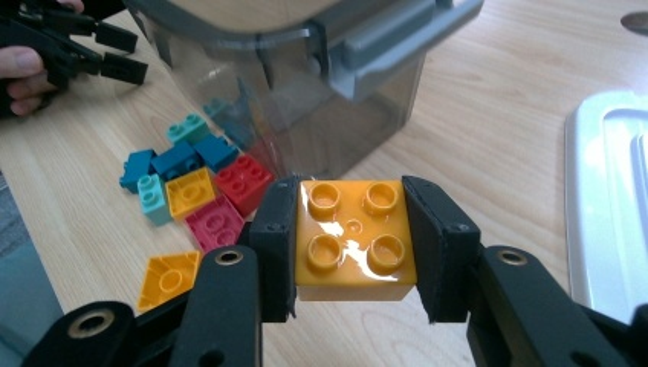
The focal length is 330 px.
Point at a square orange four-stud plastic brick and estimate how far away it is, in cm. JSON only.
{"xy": [353, 237], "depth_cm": 8.8}
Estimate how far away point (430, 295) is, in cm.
7.5
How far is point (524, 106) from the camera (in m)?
0.266
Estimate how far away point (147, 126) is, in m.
0.308
